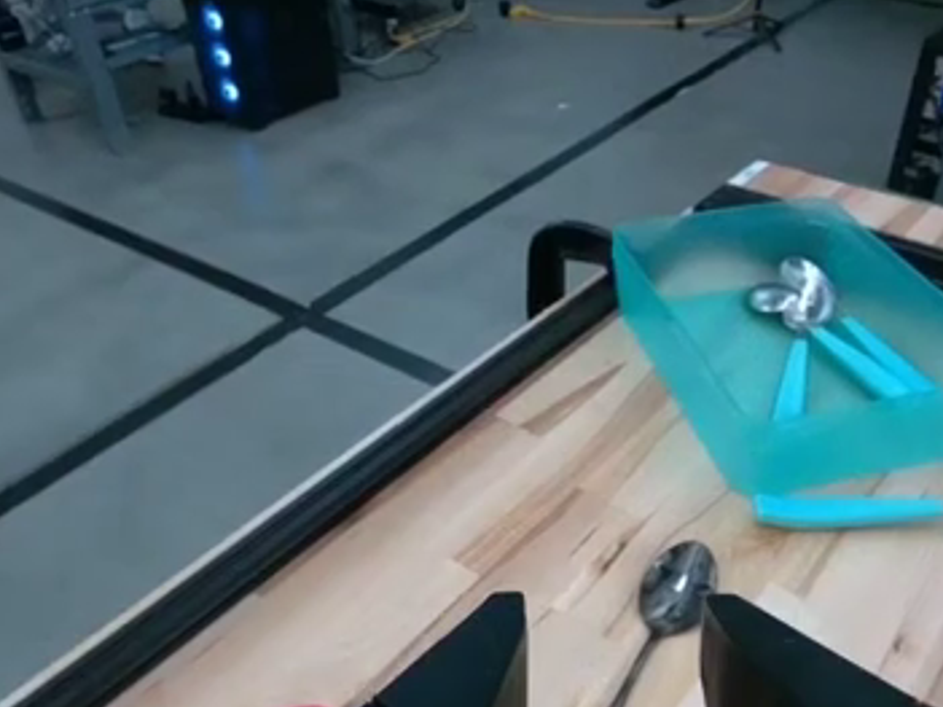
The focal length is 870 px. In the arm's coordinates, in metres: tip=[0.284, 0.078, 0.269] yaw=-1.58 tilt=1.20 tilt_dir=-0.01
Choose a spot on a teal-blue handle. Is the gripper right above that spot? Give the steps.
Teal-blue handle: pixel (780, 512)
Where the gripper would land: below the image
Offset right in the image ≈ 0.130 m
Offset up in the image ≈ 0.295 m
Image right, in the arm's axes = (cos(yaw), sin(yaw)) = (cos(-1.58), sin(-1.58)) = (-0.009, -1.000)
Image up, in the arm's axes = (-sin(yaw), cos(yaw)) = (1.000, -0.009)
Move = offset right × image right + offset up × image up = 0.130 × (-0.009, -1.000) + 0.295 × (1.000, -0.009) = (0.294, -0.133) m
Target = tip + move = (0.284, 0.078) + (0.294, -0.133) = (0.578, -0.055) m
Length of the move = √(0.294² + (-0.133)²) = 0.323 m
Lined up (within 0.02 m)? 0.323 ≥ 0.02, so no
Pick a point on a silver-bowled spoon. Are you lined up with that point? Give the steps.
Silver-bowled spoon: pixel (678, 581)
Where the gripper would land: below the image
Offset right in the image ≈ 0.064 m
Offset up in the image ≈ 0.240 m
Image right, in the arm's axes = (cos(yaw), sin(yaw)) = (cos(-1.58), sin(-1.58)) = (-0.009, -1.000)
Image up, in the arm's axes = (-sin(yaw), cos(yaw)) = (1.000, -0.009)
Move = offset right × image right + offset up × image up = 0.064 × (-0.009, -1.000) + 0.240 × (1.000, -0.009) = (0.239, -0.066) m
Target = tip + move = (0.284, 0.078) + (0.239, -0.066) = (0.523, 0.012) m
Length of the move = √(0.239² + (-0.066)²) = 0.248 m
Lined up (within 0.02 m)? 0.248 ≥ 0.02, so no
